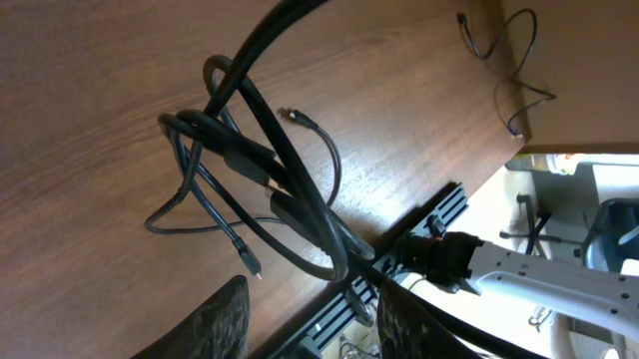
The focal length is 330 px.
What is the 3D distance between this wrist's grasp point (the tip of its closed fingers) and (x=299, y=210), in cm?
2.9

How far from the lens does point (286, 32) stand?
47.0cm

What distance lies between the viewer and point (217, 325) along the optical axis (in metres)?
0.07

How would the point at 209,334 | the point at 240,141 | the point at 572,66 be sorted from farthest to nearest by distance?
the point at 572,66 → the point at 240,141 → the point at 209,334

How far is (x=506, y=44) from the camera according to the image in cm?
78.5

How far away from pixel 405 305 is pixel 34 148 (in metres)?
0.41

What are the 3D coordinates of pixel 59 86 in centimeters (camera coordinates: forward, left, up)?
(33.6, 27.3, 9.8)

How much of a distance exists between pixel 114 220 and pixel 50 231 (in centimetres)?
5.7

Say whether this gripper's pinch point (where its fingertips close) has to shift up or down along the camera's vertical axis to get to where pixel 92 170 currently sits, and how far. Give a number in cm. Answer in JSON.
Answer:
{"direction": "up", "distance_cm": 4.5}

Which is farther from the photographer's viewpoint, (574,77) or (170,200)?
(574,77)

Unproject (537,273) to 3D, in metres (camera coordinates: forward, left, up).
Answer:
(0.379, -0.257, -0.111)

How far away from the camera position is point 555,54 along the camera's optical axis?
74.1 cm

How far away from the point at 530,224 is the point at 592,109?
82.54 inches

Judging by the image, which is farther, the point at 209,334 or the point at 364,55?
the point at 364,55

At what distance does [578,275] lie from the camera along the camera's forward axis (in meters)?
0.35

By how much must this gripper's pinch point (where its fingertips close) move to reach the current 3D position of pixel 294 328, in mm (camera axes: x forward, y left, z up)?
(396, 39, -193)

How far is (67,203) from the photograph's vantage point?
13.47 inches

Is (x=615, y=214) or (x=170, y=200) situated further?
(x=615, y=214)

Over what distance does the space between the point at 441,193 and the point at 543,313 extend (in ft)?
8.59

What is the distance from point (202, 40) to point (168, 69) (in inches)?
2.31

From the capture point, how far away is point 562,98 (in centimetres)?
77.0

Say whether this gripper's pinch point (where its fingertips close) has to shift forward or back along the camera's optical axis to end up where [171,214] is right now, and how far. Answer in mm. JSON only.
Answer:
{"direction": "forward", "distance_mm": 301}

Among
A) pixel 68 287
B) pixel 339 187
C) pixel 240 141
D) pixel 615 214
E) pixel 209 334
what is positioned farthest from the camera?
pixel 615 214

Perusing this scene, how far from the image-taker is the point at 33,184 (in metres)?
0.33

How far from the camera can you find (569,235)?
2444 millimetres

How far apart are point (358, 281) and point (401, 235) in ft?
0.38

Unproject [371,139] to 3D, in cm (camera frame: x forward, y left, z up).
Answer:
(56.3, -9.0, 7.1)
